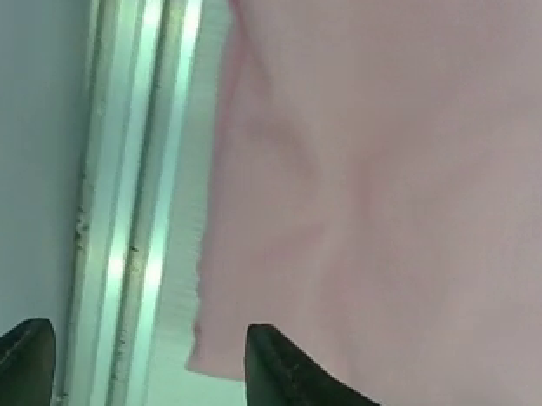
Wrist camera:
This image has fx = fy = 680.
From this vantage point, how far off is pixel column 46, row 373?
~13.7 centimeters.

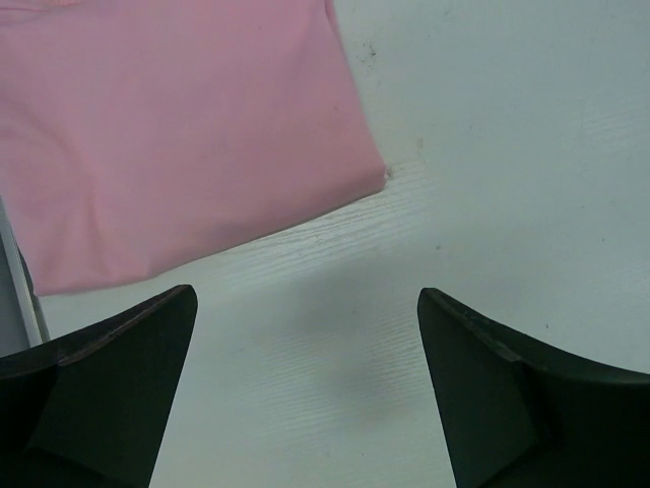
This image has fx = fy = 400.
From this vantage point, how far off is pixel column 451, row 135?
~27.7 centimeters.

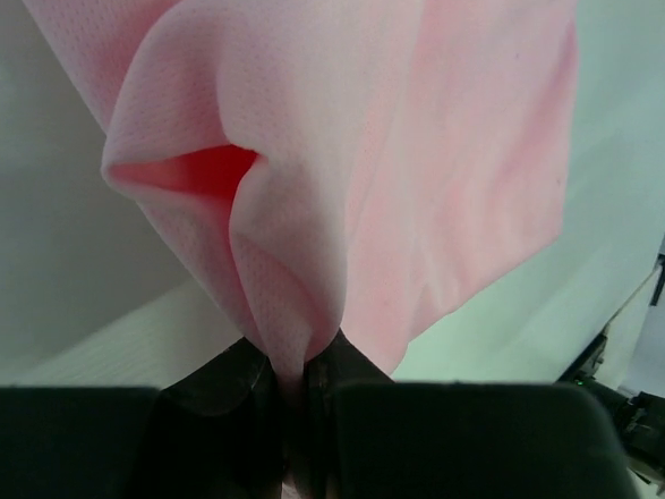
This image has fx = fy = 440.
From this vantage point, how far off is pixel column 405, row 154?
~18.7 centimeters.

